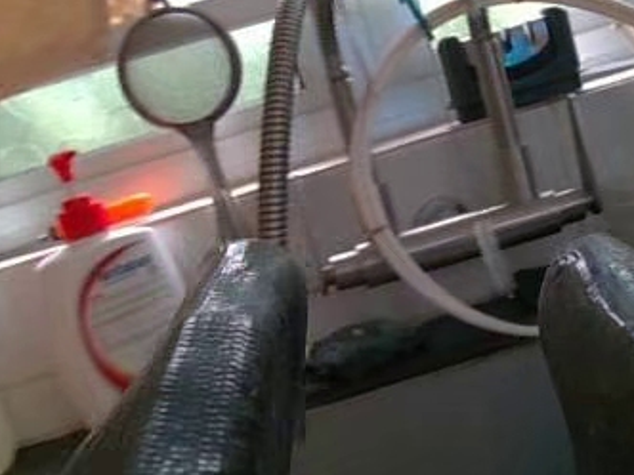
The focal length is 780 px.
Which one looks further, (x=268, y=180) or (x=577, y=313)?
(x=268, y=180)

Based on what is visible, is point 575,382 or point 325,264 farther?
point 325,264

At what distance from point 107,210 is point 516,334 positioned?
298mm

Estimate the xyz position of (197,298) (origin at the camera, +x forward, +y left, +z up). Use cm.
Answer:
(8.3, 1.3, -0.7)

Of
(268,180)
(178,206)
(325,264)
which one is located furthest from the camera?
(178,206)

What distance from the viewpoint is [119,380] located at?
482 mm

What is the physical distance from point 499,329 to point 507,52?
0.203m

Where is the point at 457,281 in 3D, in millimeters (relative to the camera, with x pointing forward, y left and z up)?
(492, -92, -29)

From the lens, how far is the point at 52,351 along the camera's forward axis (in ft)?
1.612

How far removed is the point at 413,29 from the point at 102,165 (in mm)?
280

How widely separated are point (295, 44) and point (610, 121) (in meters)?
0.262

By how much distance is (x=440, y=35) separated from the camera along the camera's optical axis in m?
0.501

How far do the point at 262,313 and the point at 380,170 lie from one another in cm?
45.2

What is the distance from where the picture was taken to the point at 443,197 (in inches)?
20.62

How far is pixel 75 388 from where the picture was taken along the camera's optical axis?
1.605ft

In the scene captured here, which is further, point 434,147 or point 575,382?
point 434,147

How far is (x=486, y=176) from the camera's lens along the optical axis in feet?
1.690

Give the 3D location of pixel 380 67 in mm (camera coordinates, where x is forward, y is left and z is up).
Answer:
(472, -40, 106)

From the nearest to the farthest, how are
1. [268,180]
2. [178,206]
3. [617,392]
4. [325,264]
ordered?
[617,392] < [268,180] < [325,264] < [178,206]

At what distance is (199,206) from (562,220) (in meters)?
0.247

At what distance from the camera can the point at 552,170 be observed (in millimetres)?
499

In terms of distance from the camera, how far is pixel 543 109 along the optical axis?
501 millimetres

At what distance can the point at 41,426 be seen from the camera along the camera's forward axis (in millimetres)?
547
